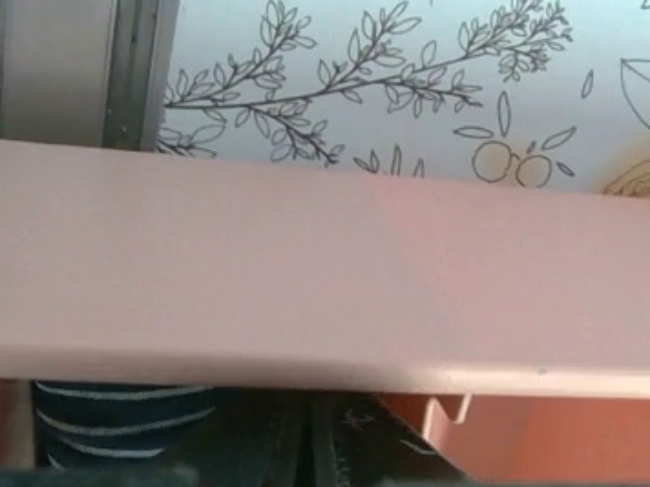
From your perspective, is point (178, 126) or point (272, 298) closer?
point (272, 298)

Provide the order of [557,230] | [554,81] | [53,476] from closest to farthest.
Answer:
[53,476]
[557,230]
[554,81]

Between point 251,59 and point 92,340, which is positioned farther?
point 251,59

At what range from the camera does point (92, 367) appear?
83 mm

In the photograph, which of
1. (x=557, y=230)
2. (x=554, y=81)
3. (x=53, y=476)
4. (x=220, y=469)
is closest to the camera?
(x=53, y=476)

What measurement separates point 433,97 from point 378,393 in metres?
0.08

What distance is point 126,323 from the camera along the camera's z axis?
8.8cm

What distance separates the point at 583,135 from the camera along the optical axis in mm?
171

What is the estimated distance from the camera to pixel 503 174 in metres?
0.17

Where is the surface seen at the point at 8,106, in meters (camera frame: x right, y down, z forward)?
(-0.066, -0.029, 0.163)

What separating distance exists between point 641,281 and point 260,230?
0.199 feet

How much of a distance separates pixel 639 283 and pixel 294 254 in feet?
0.18

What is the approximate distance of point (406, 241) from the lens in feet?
0.41

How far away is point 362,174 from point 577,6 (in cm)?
5.5

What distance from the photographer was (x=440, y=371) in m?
0.09

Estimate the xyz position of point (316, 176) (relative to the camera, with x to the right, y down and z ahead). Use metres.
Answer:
(-0.002, -0.013, 0.147)

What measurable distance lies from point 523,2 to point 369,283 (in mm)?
78

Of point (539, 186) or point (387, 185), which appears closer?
point (387, 185)

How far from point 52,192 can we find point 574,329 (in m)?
0.08

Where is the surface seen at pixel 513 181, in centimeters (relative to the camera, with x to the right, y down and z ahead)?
(4.2, -1.4, 17.3)

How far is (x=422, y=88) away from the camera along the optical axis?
159mm

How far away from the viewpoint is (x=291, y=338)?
0.297 ft

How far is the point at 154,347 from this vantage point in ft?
0.28
